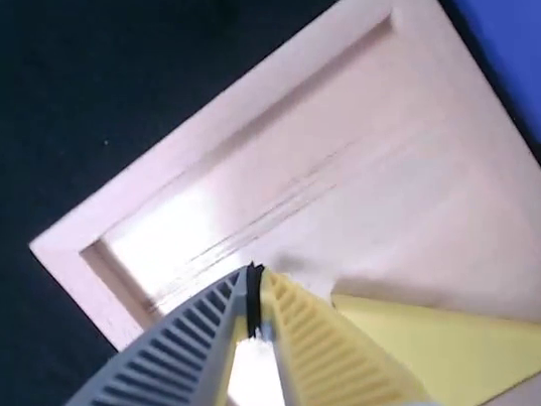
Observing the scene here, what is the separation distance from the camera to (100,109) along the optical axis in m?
0.122

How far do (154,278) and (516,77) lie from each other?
107 mm

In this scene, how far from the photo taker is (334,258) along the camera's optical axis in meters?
0.125

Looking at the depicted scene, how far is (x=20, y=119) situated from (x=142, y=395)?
83 mm

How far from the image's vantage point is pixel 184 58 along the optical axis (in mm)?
118

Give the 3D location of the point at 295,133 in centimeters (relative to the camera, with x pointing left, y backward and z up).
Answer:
(-0.6, -11.8, 1.8)

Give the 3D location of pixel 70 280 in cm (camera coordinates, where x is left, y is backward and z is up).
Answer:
(5.6, -12.9, -2.2)

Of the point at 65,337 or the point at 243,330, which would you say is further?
the point at 65,337

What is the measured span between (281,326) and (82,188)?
6.7cm

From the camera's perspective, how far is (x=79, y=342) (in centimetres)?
13.7

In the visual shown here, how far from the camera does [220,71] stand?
118 mm

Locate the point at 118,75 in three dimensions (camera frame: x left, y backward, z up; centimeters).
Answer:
(3.9, -11.9, 3.3)

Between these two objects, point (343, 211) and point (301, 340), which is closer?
point (301, 340)

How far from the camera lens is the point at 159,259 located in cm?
12.8

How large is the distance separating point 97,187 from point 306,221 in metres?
0.058

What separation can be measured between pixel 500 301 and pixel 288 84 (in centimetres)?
8.2

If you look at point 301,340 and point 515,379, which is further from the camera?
point 515,379

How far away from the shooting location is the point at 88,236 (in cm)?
12.6

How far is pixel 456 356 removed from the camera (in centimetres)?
12.7

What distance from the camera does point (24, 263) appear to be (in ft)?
0.435
